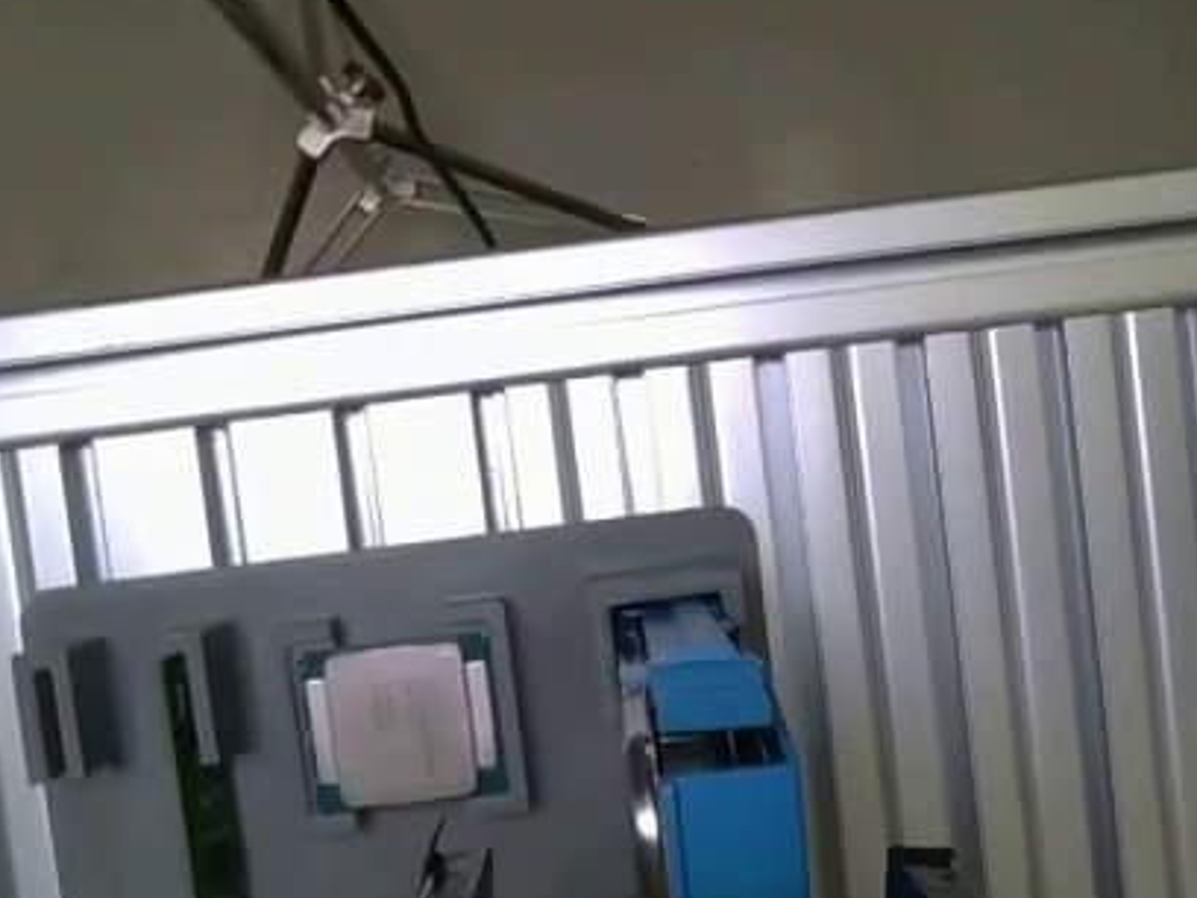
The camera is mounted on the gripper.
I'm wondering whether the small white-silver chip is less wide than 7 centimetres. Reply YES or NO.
YES
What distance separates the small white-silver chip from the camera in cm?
Around 31.7 centimetres
